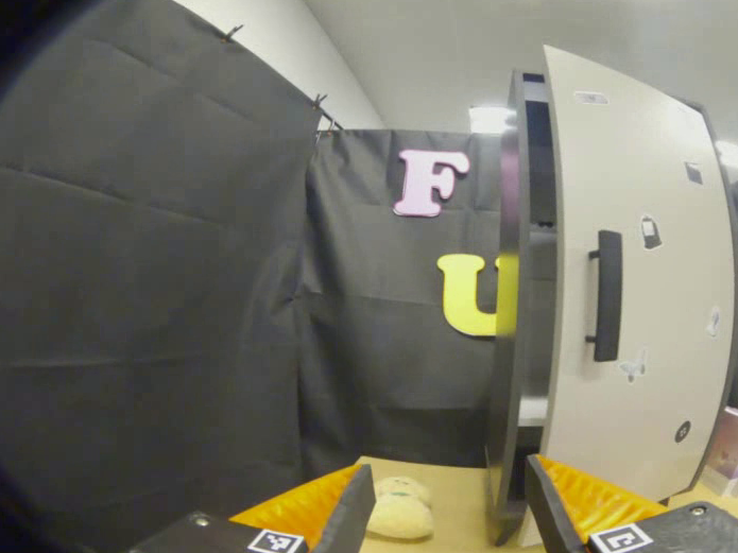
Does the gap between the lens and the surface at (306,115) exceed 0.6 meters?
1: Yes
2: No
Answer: 1
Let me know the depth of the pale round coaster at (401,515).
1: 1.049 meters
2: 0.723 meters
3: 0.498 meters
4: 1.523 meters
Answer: 3
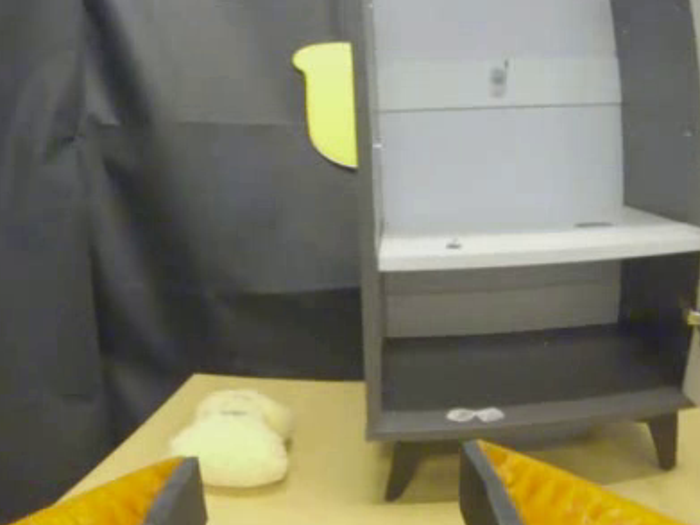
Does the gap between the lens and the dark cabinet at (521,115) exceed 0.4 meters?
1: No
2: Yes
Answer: 2
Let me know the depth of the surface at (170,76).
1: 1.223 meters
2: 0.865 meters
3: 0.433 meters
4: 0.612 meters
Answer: 1
